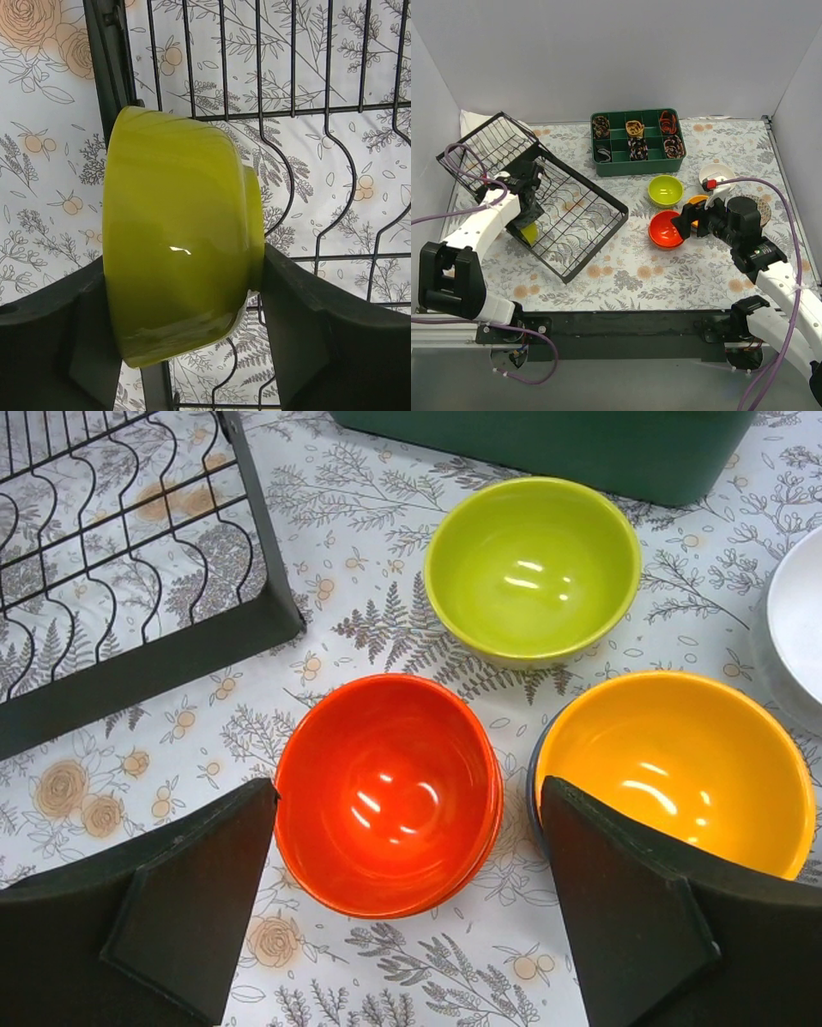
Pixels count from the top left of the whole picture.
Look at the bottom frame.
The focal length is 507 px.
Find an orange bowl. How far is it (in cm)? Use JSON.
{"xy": [674, 764], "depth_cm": 24.5}
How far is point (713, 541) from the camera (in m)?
0.31
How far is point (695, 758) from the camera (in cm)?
24.1
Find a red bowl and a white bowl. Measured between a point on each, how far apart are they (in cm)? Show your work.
Red bowl: at (387, 788), depth: about 27.4 cm
White bowl: at (796, 617), depth: about 28.6 cm
Difference across the image: about 25.4 cm
Depth difference = 28.6 - 27.4 = 1.2 cm
Straight-line distance = sqrt(difference across the image^2 + depth difference^2) = sqrt(25.4^2 + 1.2^2) = 25.4 cm
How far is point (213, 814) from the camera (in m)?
0.11
